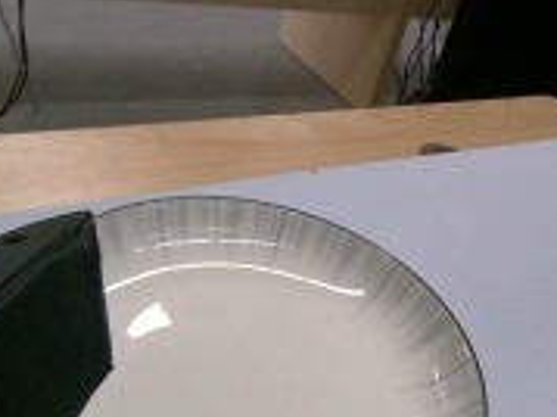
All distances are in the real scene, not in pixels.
range the spot at pixel 213,374 to the spot at pixel 160,17 ... 2196 millimetres
lens-to-spot at pixel 322,7 distance ... 1796 millimetres
viewer distance to the spot at pixel 213,374 ... 281 millimetres
